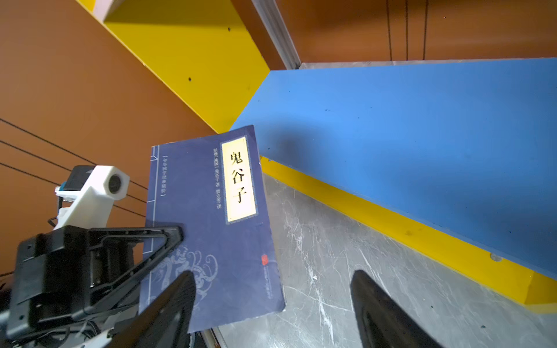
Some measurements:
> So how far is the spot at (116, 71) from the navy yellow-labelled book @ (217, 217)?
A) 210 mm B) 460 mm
B
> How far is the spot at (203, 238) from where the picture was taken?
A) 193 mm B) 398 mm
A
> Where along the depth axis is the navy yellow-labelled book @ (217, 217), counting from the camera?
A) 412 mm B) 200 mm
B
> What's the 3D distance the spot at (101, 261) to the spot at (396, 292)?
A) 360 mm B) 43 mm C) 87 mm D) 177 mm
A
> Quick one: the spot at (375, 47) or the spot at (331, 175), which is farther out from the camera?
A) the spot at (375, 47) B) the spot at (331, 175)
A
